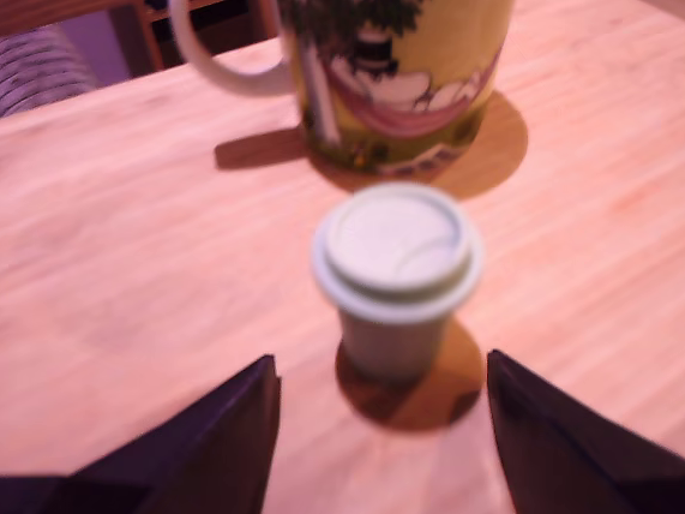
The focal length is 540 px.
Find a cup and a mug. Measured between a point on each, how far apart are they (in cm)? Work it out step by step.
Cup: at (397, 251), depth ≈ 10.8 cm
Mug: at (392, 37), depth ≈ 14.8 cm
Gap across the image ≈ 5.8 cm
Depth gap = 14.8 - 10.8 = 4.0 cm
Distance = √(gap across the image² + depth gap²) = √(5.8² + 4.0²) = 7.0 cm
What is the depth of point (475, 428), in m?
0.127
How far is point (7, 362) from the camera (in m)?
0.143
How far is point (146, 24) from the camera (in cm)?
100.1
